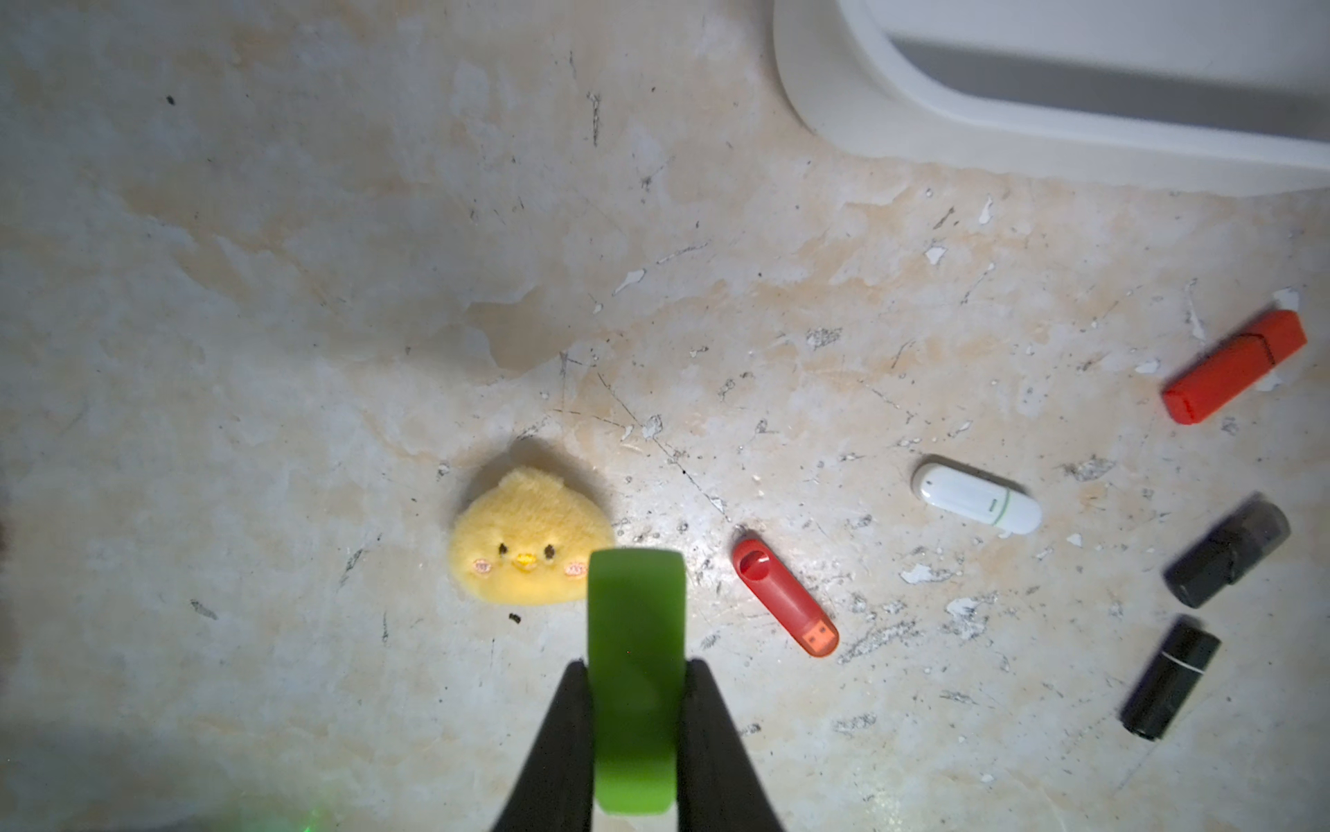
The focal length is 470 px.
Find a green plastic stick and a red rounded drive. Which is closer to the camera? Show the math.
Green plastic stick: pixel (634, 579), depth ≈ 8.1 cm
Red rounded drive: pixel (759, 567), depth ≈ 19.8 cm
Depths: 8.1 < 19.8
Answer: green plastic stick
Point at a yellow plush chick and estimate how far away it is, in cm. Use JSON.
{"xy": [528, 532], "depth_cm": 16.7}
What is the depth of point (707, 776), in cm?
6.5
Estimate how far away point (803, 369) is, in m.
0.191
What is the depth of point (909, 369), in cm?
19.4
